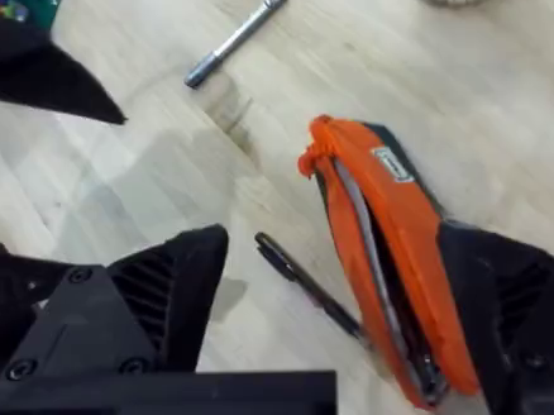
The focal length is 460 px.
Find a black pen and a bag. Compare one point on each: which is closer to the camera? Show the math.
Black pen: pixel (304, 284), depth ≈ 41.1 cm
Bag: pixel (381, 253), depth ≈ 30.3 cm
Comparison: 30.3 < 41.1
Closer to the camera: bag
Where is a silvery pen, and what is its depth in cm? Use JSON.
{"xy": [235, 39], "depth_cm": 48.5}
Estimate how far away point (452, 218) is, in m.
0.383
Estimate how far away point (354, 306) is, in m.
0.398
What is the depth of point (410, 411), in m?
0.369
